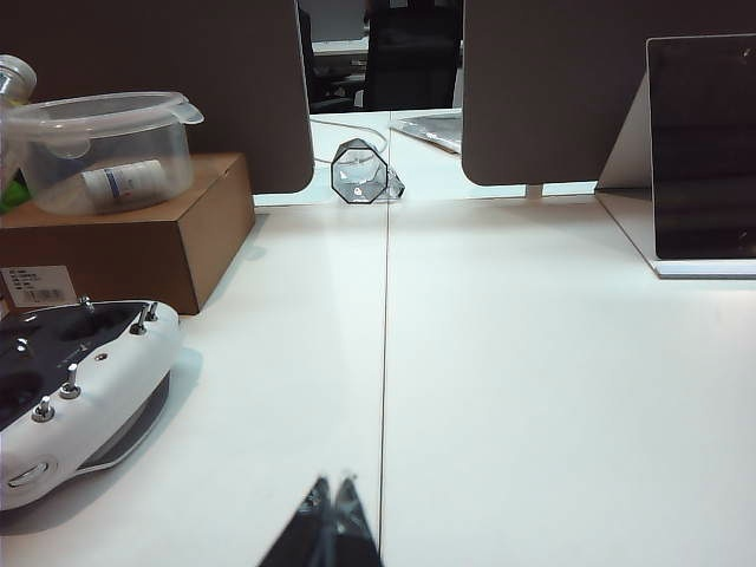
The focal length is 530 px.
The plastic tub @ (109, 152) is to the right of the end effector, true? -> No.
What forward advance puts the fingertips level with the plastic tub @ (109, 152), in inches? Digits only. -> 15.0
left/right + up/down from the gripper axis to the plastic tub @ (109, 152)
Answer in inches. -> left: 9.0, then down: 1.7
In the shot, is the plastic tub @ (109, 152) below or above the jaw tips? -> Above.
